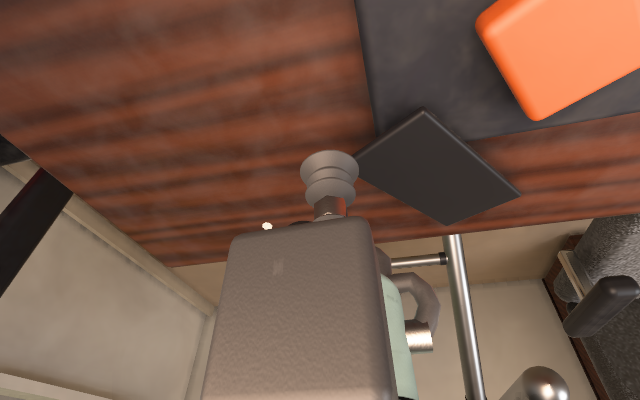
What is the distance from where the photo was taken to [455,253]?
2.847ft

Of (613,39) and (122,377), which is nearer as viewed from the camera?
(613,39)

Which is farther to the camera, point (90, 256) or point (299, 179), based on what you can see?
point (90, 256)

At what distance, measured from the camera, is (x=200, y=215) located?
17.43 inches

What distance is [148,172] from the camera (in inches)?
14.99

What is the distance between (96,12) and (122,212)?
10.74 inches

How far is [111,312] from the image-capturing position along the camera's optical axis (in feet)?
5.715

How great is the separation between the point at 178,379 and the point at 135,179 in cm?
228.3

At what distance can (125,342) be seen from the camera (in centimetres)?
180.0

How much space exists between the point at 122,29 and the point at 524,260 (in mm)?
2239

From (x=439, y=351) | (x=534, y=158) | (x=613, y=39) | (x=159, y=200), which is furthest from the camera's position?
(x=439, y=351)

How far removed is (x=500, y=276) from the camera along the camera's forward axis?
2092 millimetres

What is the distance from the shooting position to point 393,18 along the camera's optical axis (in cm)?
22.6

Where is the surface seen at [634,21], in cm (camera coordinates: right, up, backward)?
(19.3, 11.0, -19.6)

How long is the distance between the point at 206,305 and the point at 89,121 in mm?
2433

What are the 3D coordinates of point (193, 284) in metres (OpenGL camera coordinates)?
(-0.911, -0.609, -2.295)

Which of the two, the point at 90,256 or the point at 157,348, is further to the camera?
the point at 157,348

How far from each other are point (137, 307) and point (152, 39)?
2065mm

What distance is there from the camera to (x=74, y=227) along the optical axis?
1609 millimetres

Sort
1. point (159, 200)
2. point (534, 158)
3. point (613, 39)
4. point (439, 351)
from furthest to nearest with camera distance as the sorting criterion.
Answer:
1. point (439, 351)
2. point (159, 200)
3. point (534, 158)
4. point (613, 39)

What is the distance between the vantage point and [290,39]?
10.22 inches

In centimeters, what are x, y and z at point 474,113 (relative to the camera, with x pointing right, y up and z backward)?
(13.7, 7.7, -28.3)

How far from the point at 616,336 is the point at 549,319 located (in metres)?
1.164
